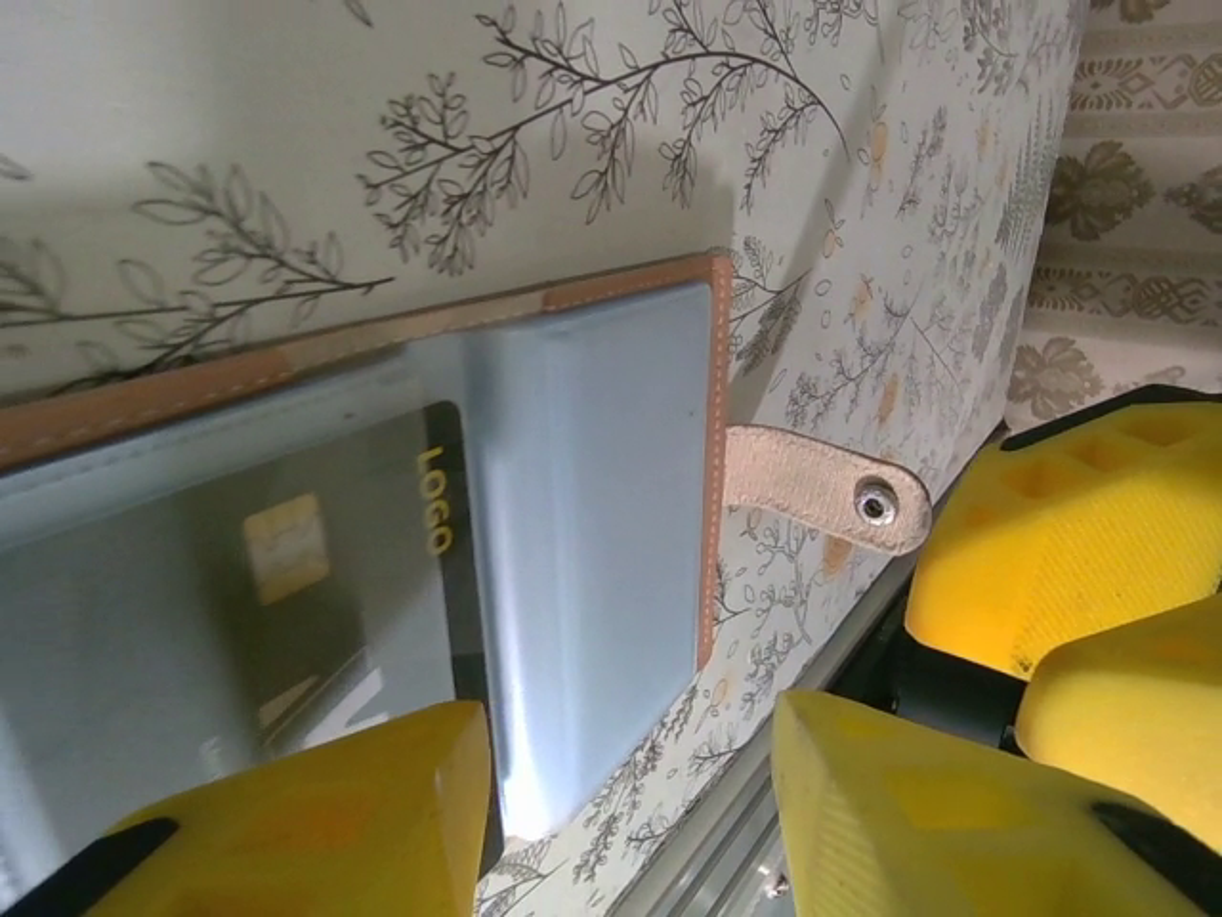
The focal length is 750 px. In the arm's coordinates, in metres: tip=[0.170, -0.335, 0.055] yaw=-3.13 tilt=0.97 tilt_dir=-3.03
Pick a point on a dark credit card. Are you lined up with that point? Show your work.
Dark credit card: pixel (363, 574)
Where the gripper would land if it went straight down: (465, 654)
Gap right in the image ≈ -0.015 m
Gap up in the image ≈ 0.020 m
Image right, in the arm's axes = (cos(yaw), sin(yaw)) = (cos(-3.13), sin(-3.13)) = (-1.000, -0.012)
Image up, in the arm's axes = (-sin(yaw), cos(yaw)) = (0.012, -1.000)
Move = gap right × image right + gap up × image up = -0.015 × (-1.000, -0.012) + 0.020 × (0.012, -1.000) = (0.015, -0.020) m
New position = tip + move = (0.170, -0.335) + (0.015, -0.020) = (0.185, -0.355) m
Distance to move = √(0.015² + (-0.020)²) = 0.025 m
Lined up (within 0.02 m)? 0.025 ≥ 0.02, so no
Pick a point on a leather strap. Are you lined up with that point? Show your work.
Leather strap: pixel (823, 493)
Where the gripper would land if it went straight down: (465, 654)
Gap right in the image ≈ 0.096 m
Gap up in the image ≈ -0.005 m (as if seen from straight overhead; perspective puts the point's pixel above the landing spot)
Image right, in the arm's axes = (cos(yaw), sin(yaw)) = (cos(-3.13), sin(-3.13)) = (-1.000, -0.012)
Image up, in the arm's axes = (-sin(yaw), cos(yaw)) = (0.012, -1.000)
Move = gap right × image right + gap up × image up = 0.096 × (-1.000, -0.012) + (-0.005) × (0.012, -1.000) = (-0.096, 0.004) m
New position = tip + move = (0.170, -0.335) + (-0.096, 0.004) = (0.074, -0.331) m
Distance to move = √((-0.096)² + 0.004²) = 0.096 m
Lined up (within 0.02 m)? 0.096 ≥ 0.02, so no
